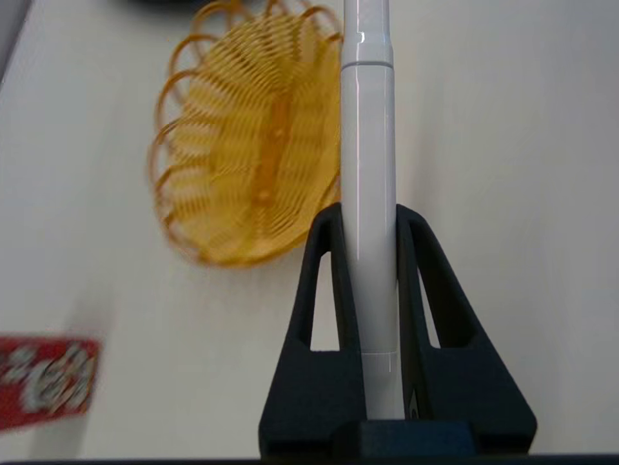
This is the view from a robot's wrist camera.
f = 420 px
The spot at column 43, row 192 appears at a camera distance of 34 cm.
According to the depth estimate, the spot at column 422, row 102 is 28 cm from the camera.
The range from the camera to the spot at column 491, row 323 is 24 cm.
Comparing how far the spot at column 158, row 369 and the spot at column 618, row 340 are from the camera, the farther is the spot at column 158, row 369.
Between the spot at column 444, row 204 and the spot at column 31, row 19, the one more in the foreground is the spot at column 444, row 204.
